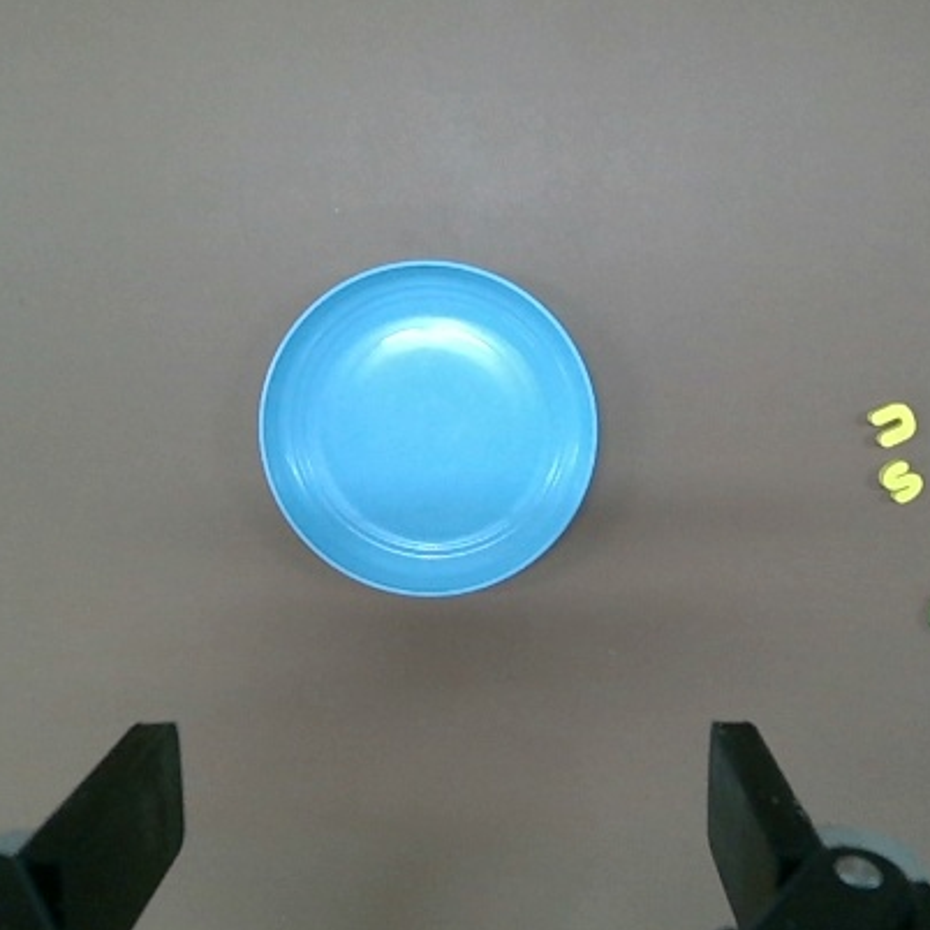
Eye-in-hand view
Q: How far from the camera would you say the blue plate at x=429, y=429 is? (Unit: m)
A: approximately 0.543 meters
